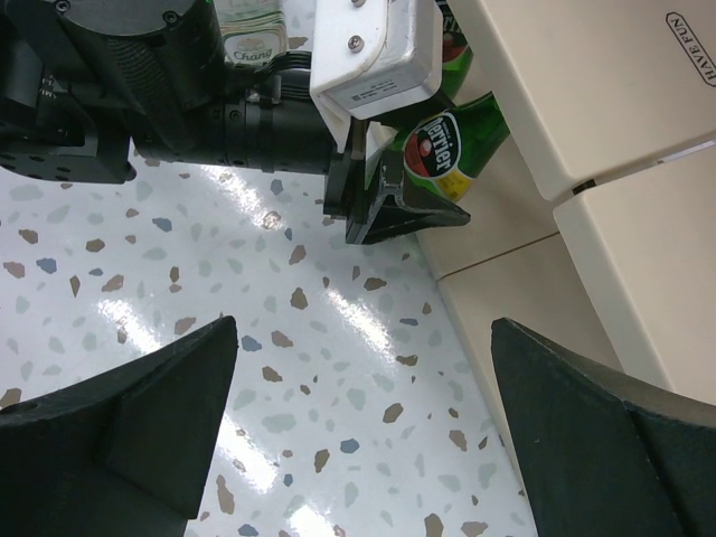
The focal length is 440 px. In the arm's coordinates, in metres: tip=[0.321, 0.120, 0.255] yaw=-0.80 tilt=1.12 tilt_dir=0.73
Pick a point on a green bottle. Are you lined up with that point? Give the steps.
Green bottle: at (453, 144)
Spot straight below the gripper: (341, 362)
Gap right in the picture ≈ 0.059 m
Gap up in the picture ≈ 0.120 m
Picture right, in the arm's axes = (cos(yaw), sin(yaw)) = (cos(-0.80), sin(-0.80)) = (0.697, -0.717)
Picture up, in the arm's axes = (-sin(yaw), cos(yaw)) = (0.717, 0.697)
Move = gap right × picture right + gap up × picture up = 0.059 × (0.697, -0.717) + 0.120 × (0.717, 0.697) = (0.127, 0.041) m
New position = tip + move = (0.321, 0.120) + (0.127, 0.041) = (0.448, 0.161) m
Length of the move = √(0.127² + 0.041²) = 0.133 m
Lined up (within 0.02 m)? 0.133 ≥ 0.02, so no
